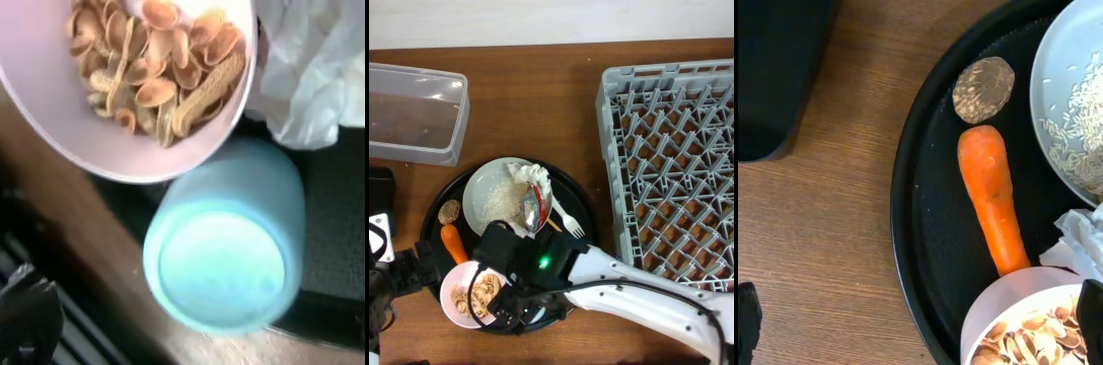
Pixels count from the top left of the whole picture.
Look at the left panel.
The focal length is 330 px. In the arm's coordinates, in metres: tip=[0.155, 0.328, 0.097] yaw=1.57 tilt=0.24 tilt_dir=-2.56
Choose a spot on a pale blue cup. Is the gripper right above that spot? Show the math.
Pale blue cup: at (222, 258)
Where the gripper would land: (221, 269)
Error right in the image ≈ 0.000 m
Error up in the image ≈ 0.004 m
Image right, in the arm's axes = (cos(yaw), sin(yaw)) = (cos(1.57), sin(1.57)) = (0.001, 1.000)
Image up, in the arm's axes = (-sin(yaw), cos(yaw)) = (-1.000, 0.001)
Move = error right * image right + error up * image up = 0.000 * (0.001, 1.000) + 0.004 * (-1.000, 0.001) = (-0.004, 0.000) m
Target = tip + move = (0.155, 0.328) + (-0.004, 0.000) = (0.151, 0.328) m
Distance to move = sqrt((-0.004)^2 + 0.000^2) = 0.004 m
Lined up (within 0.02 m)? 0.004 < 0.02, so yes
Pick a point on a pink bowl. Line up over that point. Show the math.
Pink bowl: at (55, 132)
Where the gripper would land: (221, 269)
Error right in the image ≈ -0.086 m
Error up in the image ≈ 0.043 m
Image right, in the arm's axes = (cos(yaw), sin(yaw)) = (cos(1.57), sin(1.57)) = (0.001, 1.000)
Image up, in the arm's axes = (-sin(yaw), cos(yaw)) = (-1.000, 0.001)
Move = error right * image right + error up * image up = -0.086 * (0.001, 1.000) + 0.043 * (-1.000, 0.001) = (-0.043, -0.086) m
Target = tip + move = (0.155, 0.328) + (-0.043, -0.086) = (0.112, 0.242) m
Distance to move = sqrt((-0.043)^2 + (-0.086)^2) = 0.096 m
Lined up to begin with (within 0.02 m)? 0.096 >= 0.02, so no
